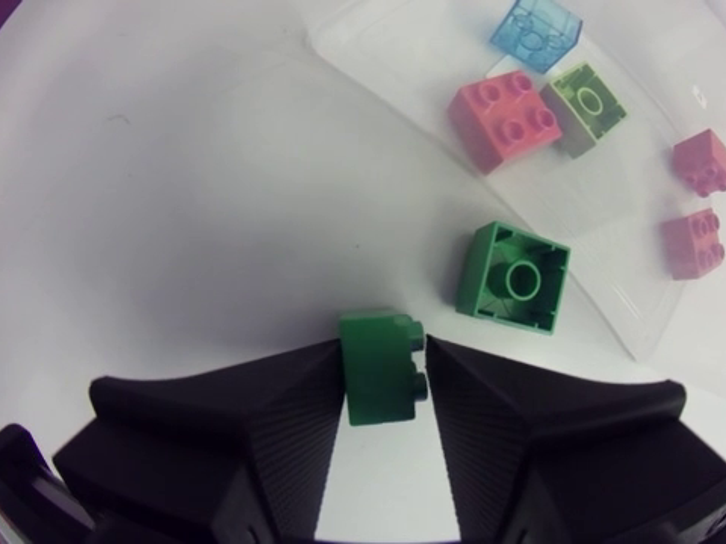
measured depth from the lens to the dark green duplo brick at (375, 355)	10.1 centimeters
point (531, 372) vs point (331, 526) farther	point (331, 526)
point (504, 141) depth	10.5 centimeters
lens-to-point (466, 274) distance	12.1 centimeters
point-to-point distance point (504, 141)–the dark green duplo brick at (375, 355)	8.3 centimeters
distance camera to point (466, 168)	12.6 centimeters
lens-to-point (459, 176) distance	12.7 centimeters
